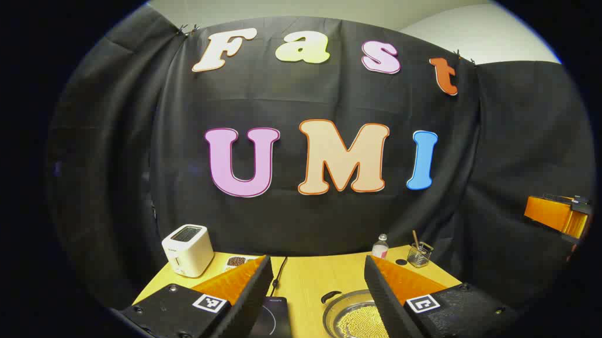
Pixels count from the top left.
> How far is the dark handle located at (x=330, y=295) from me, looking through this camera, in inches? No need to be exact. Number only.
18
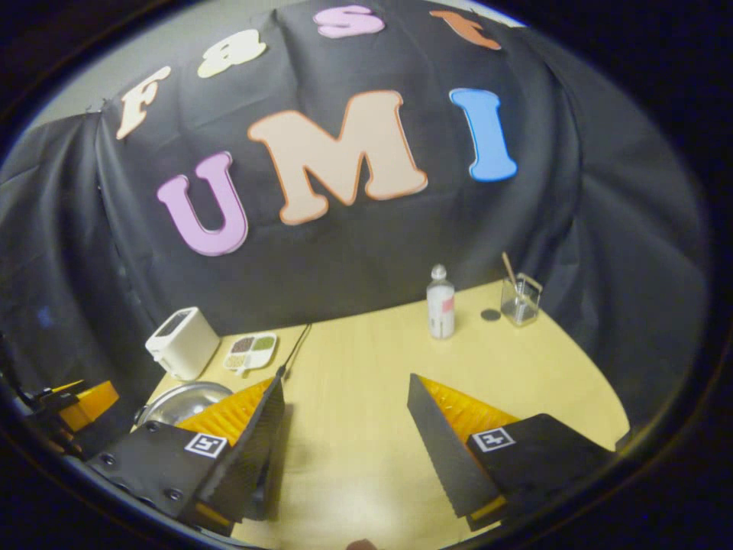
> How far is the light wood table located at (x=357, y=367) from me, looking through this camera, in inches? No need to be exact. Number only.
21
